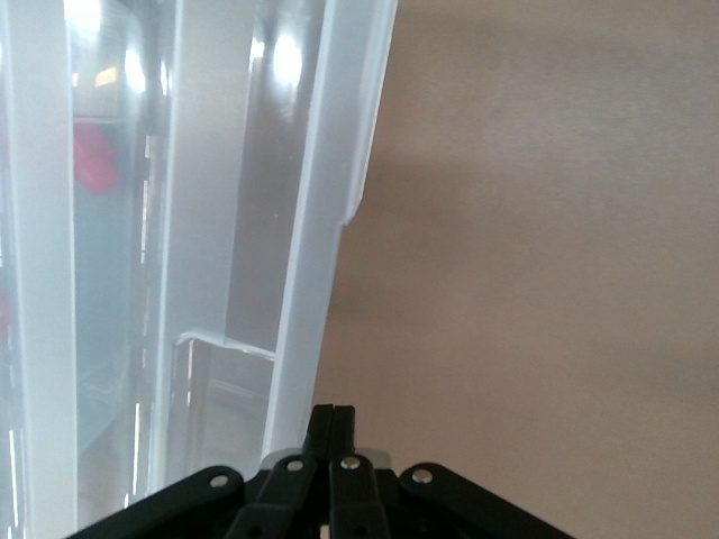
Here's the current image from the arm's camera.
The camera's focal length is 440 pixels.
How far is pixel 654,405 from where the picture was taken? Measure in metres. around 0.292 m
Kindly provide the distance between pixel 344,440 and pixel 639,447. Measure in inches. around 10.7 in
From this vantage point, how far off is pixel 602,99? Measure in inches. around 10.0 in
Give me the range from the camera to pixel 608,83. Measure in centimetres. around 25.2 cm
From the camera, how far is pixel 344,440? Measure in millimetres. around 132 mm
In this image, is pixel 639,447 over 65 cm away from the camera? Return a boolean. false
